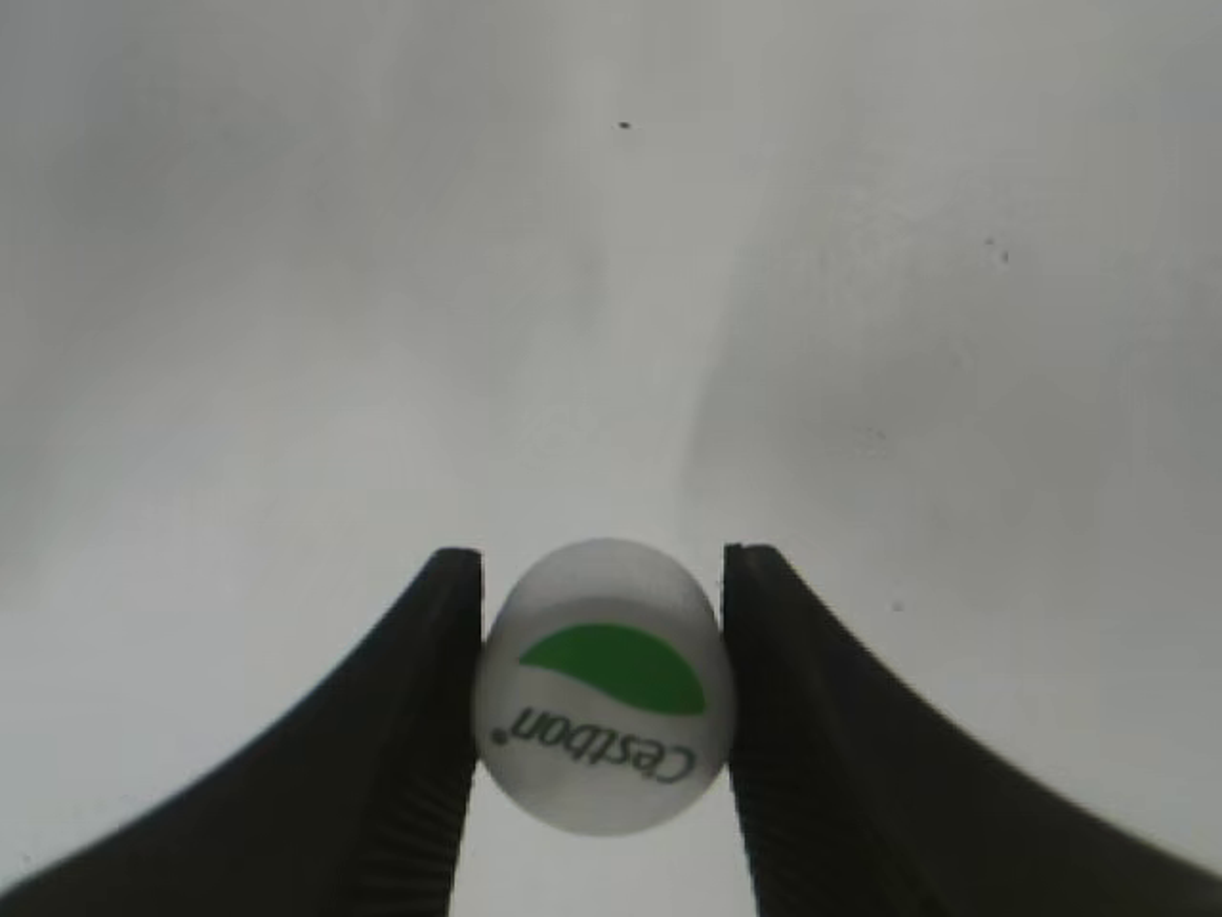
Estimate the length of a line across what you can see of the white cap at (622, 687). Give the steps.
True size ≈ 2.8 cm
Endpoints: (474, 687), (734, 687)
Size in pixels = 734 − 474 = 260 px
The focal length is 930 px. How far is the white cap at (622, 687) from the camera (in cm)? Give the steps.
Depth = focal length × true size ÷ size in pixels = 930 × 2.8 ÷ 260 = 10.0 cm
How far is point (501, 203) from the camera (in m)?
0.173
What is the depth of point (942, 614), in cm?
18.3
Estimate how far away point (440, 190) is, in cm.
17.3
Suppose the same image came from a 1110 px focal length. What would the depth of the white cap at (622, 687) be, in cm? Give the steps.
Depth = focal length × true size ÷ size in pixels = 1110 × 2.8 ÷ 260 = 12.0 cm
